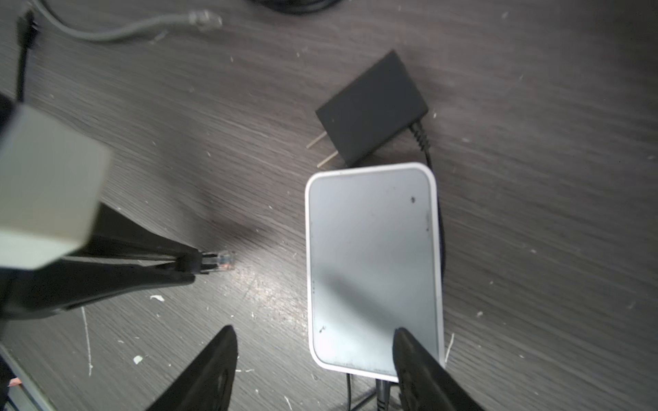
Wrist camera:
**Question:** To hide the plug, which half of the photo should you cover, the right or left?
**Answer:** left

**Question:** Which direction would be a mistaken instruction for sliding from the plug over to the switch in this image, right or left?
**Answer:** left

